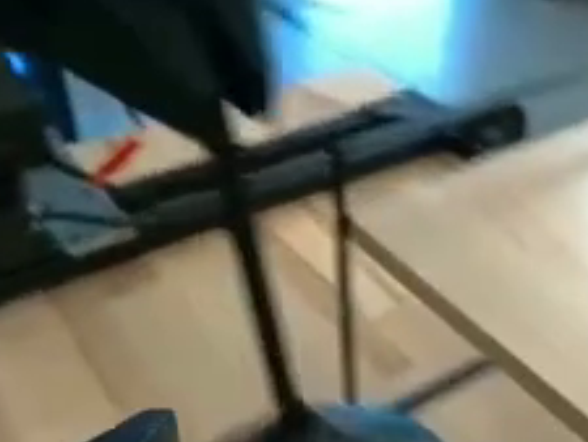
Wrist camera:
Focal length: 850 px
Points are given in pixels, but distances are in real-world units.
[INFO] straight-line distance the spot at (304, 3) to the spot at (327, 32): 0.3 metres
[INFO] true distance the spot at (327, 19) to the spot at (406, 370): 2.9 metres
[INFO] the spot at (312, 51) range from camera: 3.1 metres
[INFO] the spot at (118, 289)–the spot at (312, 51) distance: 2.6 metres
